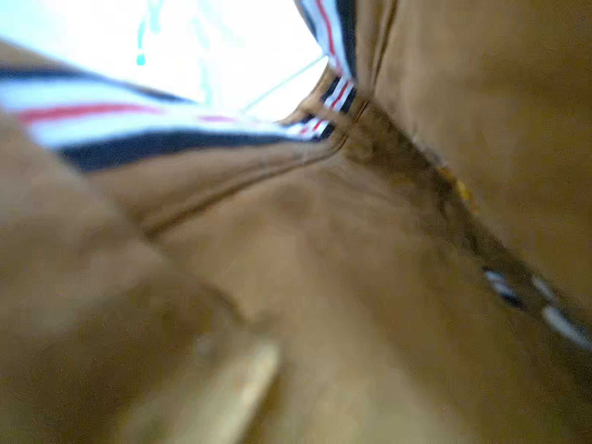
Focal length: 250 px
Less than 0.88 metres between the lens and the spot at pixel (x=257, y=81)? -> Yep
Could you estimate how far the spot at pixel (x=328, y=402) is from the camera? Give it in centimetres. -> 6.8 centimetres.
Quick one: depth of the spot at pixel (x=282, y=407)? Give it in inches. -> It's about 2.7 inches away.
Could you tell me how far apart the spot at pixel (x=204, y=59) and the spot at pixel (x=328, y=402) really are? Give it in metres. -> Roughly 0.514 metres.
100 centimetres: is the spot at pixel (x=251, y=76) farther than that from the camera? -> Nope
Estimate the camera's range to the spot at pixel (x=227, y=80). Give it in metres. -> About 0.499 metres.
